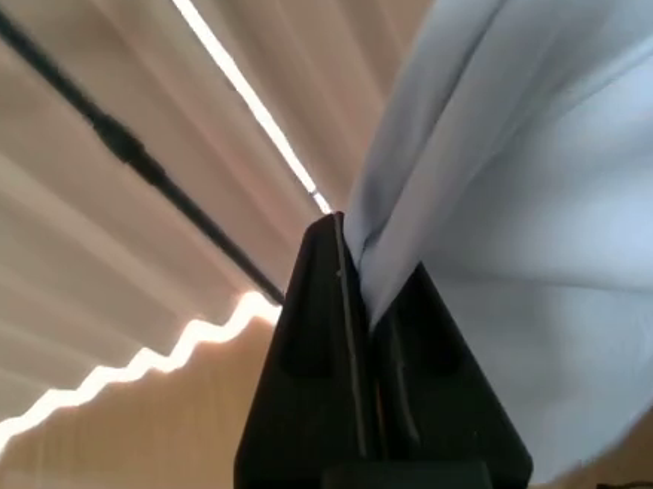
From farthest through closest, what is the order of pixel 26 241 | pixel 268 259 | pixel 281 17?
1. pixel 268 259
2. pixel 26 241
3. pixel 281 17

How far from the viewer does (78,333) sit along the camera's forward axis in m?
1.155

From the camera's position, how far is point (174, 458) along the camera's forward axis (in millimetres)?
1201

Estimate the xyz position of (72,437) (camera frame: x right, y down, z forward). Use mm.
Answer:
(-734, 558, 1360)

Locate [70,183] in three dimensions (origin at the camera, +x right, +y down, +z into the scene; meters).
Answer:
(-0.447, -0.107, 0.832)

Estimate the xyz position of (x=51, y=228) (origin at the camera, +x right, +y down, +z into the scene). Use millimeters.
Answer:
(-521, -31, 898)

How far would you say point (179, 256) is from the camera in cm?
105.6

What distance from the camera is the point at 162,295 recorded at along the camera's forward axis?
3.730ft

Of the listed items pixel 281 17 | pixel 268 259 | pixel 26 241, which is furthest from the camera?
pixel 268 259

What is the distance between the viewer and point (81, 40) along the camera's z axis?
665 millimetres

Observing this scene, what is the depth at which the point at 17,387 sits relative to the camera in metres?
1.267

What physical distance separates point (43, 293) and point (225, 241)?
1.996 ft

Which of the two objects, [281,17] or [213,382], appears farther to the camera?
[213,382]

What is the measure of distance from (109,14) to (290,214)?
0.507 meters

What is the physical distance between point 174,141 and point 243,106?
0.440 ft

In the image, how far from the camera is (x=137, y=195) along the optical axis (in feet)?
2.946

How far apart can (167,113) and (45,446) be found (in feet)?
3.798

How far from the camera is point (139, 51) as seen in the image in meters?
0.701

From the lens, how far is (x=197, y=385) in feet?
4.172

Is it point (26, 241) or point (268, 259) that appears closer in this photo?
point (26, 241)

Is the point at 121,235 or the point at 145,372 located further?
the point at 145,372

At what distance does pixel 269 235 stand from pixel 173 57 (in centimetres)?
45.1

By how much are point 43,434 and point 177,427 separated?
1.640 ft
